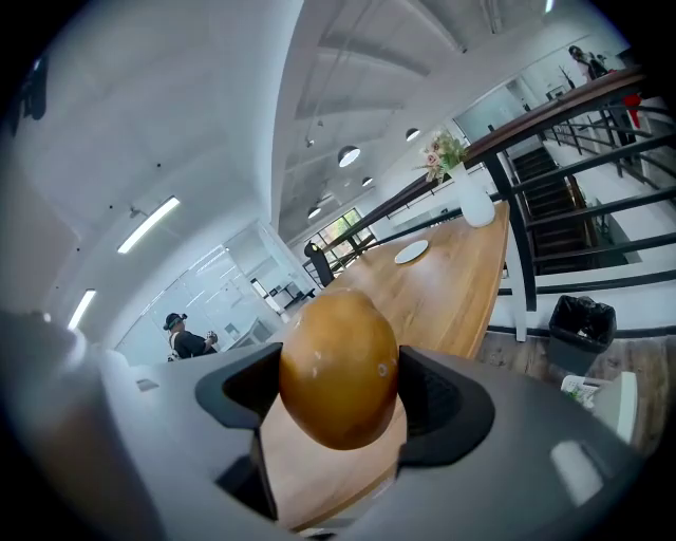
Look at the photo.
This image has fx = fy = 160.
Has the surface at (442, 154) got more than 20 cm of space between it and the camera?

Yes.

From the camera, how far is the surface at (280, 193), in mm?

2458 mm, roughly.

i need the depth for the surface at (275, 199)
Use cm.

250.8 cm, roughly.

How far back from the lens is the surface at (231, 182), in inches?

It's 113.2 in away.

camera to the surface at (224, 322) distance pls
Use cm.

Close to 276.4 cm.

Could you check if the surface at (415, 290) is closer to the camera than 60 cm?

Yes.

